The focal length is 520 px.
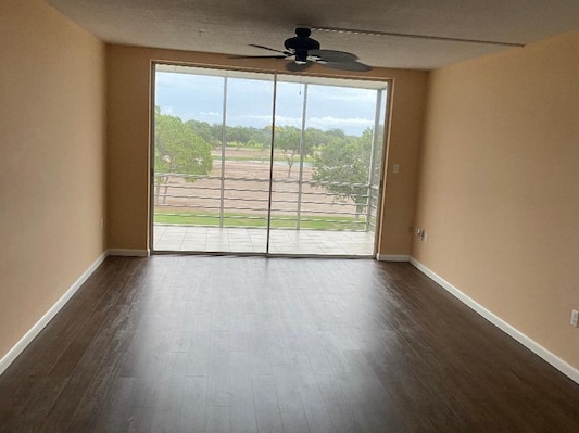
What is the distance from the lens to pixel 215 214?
8.01 metres

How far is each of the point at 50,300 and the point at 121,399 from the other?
1610 mm

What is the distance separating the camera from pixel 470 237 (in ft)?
16.8

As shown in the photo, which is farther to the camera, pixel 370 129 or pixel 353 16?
pixel 370 129

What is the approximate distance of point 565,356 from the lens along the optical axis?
11.7 feet

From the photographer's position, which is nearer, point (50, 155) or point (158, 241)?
point (50, 155)

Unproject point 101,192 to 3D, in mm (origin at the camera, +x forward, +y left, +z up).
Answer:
(5939, 2098, 265)

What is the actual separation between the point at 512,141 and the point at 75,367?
3.75m

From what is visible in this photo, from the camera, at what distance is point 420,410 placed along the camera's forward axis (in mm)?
2930

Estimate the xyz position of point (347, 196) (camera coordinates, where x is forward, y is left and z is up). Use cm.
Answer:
(797, -88, 30)

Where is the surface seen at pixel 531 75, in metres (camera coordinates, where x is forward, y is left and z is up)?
(4.15, -1.93, 1.13)

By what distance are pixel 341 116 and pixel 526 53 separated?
146 inches

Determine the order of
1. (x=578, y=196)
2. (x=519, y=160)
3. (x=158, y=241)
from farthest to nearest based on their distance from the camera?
1. (x=158, y=241)
2. (x=519, y=160)
3. (x=578, y=196)

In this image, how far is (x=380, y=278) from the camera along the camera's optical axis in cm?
589

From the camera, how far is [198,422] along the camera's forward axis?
2.69 metres

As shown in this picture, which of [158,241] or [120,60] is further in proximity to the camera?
[158,241]

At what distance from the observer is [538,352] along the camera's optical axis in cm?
386

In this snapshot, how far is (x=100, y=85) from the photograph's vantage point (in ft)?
18.8

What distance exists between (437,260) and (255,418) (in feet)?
12.2

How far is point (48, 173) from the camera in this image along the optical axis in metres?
4.03

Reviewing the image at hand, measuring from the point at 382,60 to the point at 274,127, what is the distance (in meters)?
1.57

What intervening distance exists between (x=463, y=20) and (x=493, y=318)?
252cm

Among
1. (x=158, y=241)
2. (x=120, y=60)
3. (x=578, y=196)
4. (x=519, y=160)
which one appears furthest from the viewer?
(x=158, y=241)
